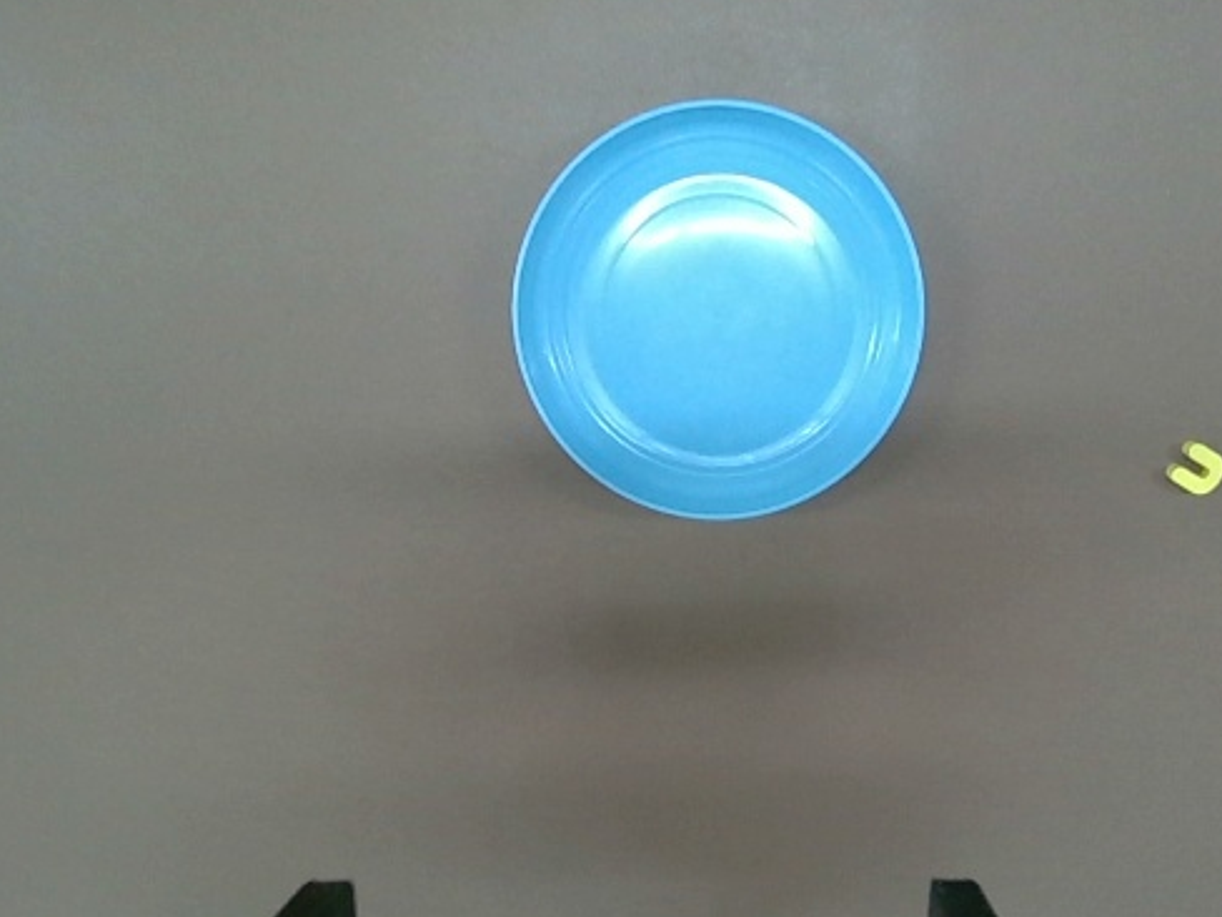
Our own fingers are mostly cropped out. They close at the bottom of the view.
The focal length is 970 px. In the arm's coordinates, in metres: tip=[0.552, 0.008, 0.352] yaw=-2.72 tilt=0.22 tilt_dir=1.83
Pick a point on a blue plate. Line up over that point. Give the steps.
Blue plate: pixel (717, 274)
Spot straight below the gripper: (710, 448)
Gap right in the image ≈ 0.005 m
Gap up in the image ≈ 0.087 m
Image right, in the arm's axes = (cos(yaw), sin(yaw)) = (cos(-2.72), sin(-2.72)) = (-0.912, -0.409)
Image up, in the arm's axes = (-sin(yaw), cos(yaw)) = (0.409, -0.912)
Move = gap right × image right + gap up × image up = 0.005 × (-0.912, -0.409) + 0.087 × (0.409, -0.912) = (0.031, -0.081) m
Goal = tip + move = (0.552, 0.008) + (0.031, -0.081) = (0.583, -0.073) m
Distance to move = √(0.031² + (-0.081)²) = 0.087 m
Lined up before moving (within 0.02 m)? 0.087 ≥ 0.02, so no
